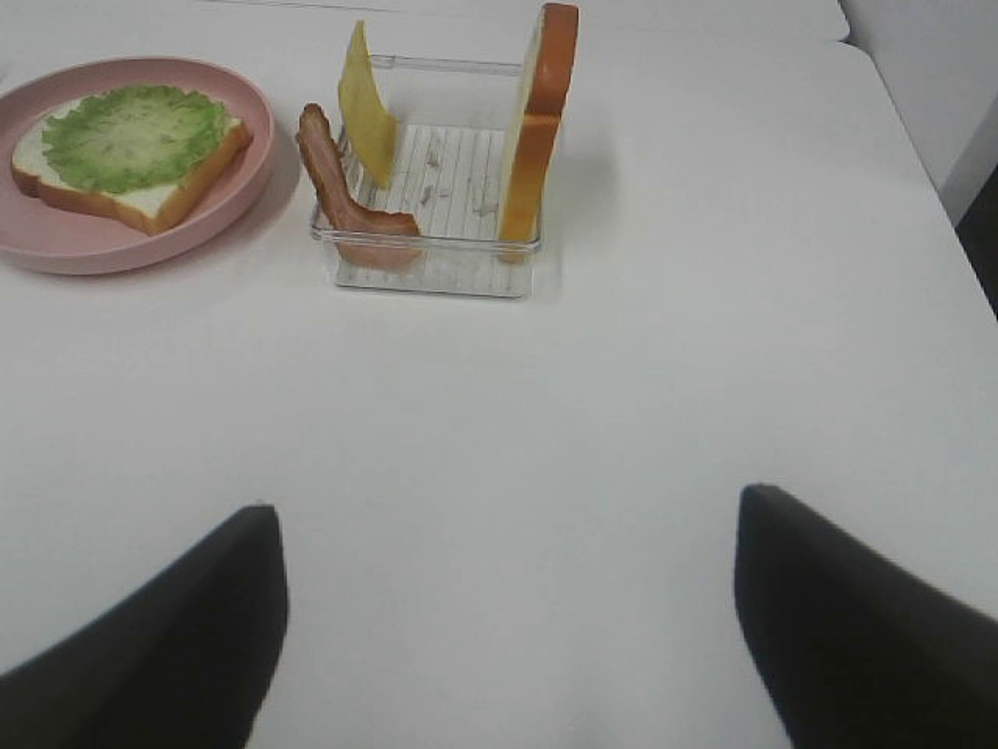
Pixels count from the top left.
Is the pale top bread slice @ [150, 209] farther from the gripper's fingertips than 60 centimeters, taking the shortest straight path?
No
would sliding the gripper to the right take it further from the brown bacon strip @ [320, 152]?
Yes
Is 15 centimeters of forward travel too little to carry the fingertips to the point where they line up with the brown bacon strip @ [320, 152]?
Yes
